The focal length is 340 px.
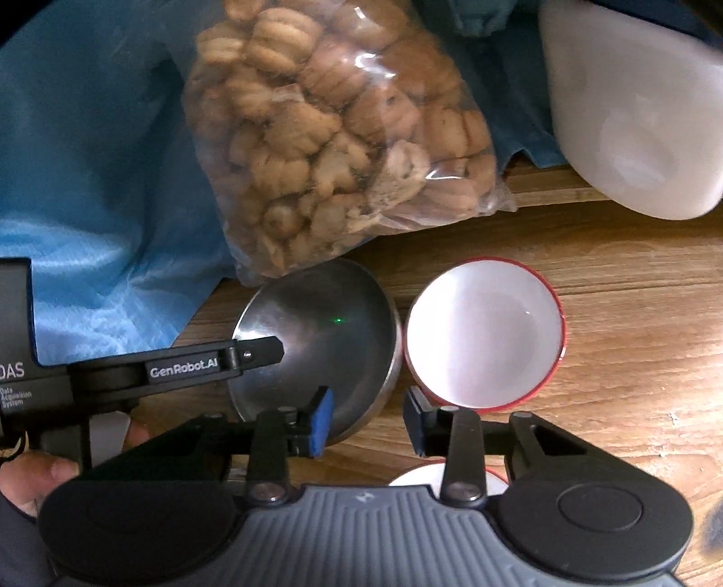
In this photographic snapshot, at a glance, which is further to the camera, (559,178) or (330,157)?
(559,178)

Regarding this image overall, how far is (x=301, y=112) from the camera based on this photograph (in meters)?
0.113

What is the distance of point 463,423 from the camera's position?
8.5cm

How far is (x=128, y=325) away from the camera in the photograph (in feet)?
1.087

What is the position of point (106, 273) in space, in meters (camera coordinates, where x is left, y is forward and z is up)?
(0.284, 0.282, 0.043)

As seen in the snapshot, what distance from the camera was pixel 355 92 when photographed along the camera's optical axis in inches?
4.33

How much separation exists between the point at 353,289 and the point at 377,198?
67 mm

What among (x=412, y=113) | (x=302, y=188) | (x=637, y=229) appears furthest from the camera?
(x=637, y=229)

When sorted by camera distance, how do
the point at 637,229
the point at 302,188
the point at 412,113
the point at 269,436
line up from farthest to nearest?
the point at 637,229 → the point at 302,188 → the point at 412,113 → the point at 269,436

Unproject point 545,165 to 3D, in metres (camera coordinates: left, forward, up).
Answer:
(-0.100, 0.154, 0.082)

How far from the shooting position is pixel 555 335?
0.510 ft

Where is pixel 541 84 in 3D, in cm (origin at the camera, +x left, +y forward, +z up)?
(-9.8, 13.4, 12.7)

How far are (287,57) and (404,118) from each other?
54 mm

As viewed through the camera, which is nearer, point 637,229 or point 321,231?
point 321,231

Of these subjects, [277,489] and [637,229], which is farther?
[637,229]

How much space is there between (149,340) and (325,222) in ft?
1.053

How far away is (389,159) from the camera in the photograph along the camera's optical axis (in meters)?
0.124

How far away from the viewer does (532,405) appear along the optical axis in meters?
0.176

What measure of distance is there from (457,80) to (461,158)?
0.041 m

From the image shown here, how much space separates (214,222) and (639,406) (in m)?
0.349

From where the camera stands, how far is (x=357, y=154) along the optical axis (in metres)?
0.127

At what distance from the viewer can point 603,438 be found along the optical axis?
0.147 meters

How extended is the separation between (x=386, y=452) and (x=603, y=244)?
209 millimetres
